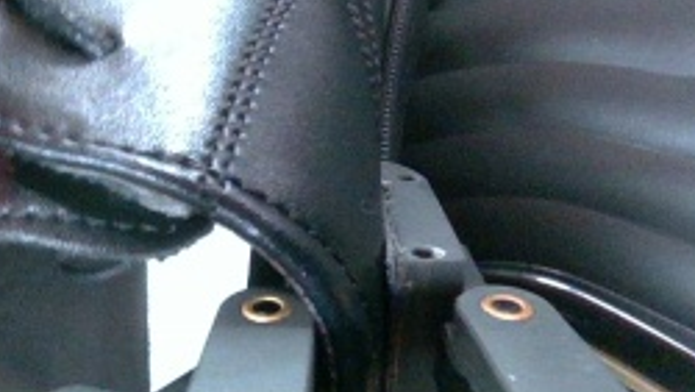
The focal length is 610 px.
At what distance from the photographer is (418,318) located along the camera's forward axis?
0.266 ft

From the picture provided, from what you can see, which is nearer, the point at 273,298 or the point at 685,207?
the point at 273,298

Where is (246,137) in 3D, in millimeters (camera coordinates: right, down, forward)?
(-13, -7, 76)

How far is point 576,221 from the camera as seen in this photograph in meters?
0.18

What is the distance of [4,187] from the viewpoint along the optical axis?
76 millimetres

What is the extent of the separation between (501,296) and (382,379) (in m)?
0.02

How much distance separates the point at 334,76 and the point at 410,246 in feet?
0.09

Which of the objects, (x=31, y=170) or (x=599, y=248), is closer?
(x=31, y=170)

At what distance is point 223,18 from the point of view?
0.08 meters

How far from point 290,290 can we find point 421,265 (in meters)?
0.02

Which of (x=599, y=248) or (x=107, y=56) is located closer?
(x=107, y=56)

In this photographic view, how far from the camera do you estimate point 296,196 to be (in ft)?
0.25

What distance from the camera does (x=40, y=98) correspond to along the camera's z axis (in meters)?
0.07

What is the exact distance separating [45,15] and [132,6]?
0.01 metres

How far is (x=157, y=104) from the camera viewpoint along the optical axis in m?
0.07

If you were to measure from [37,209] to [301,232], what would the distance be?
34 millimetres

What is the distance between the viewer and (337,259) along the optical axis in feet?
0.26

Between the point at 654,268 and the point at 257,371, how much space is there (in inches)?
5.34

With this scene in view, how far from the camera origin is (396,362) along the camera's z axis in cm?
8.2

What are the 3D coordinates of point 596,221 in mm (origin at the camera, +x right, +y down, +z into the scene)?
(69, 7, 175)

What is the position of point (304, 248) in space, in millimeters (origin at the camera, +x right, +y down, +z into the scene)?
(-5, 6, 75)
